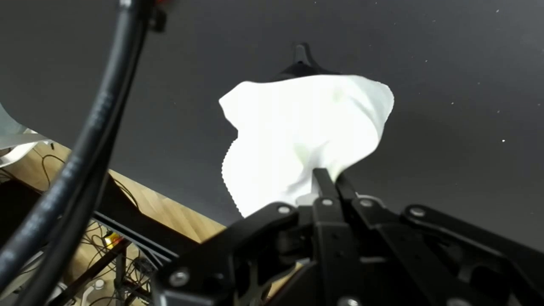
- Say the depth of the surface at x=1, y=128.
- approximately 115.9 centimeters
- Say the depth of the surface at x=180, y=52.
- approximately 44.1 centimeters
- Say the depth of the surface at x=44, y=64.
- approximately 54.1 centimeters
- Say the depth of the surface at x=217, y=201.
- approximately 55.0 centimeters
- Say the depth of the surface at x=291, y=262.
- approximately 12.4 centimeters
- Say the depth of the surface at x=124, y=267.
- approximately 228.8 centimeters
